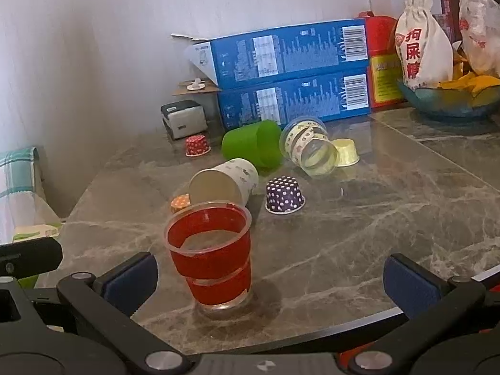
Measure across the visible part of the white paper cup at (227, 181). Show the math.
Physical span ≈ 8.7 cm
Edges: (189, 180), (258, 182)
Span in pixels = √((258 − 189)² + (182 − 180)²) = 69 px
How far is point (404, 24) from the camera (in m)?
0.610
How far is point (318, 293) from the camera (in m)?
0.289
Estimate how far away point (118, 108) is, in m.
0.885
